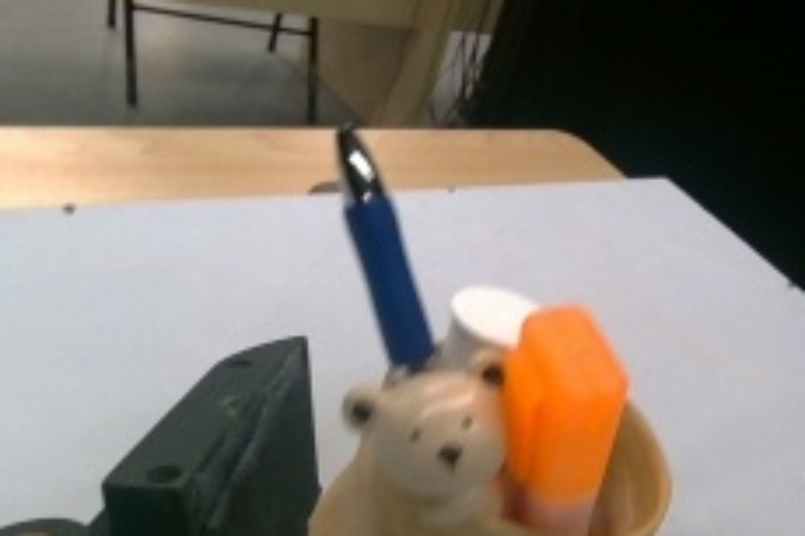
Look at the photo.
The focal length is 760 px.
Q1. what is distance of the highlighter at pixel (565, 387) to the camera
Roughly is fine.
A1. ~0.14m

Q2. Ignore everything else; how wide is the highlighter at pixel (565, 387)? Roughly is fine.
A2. ~0.02m

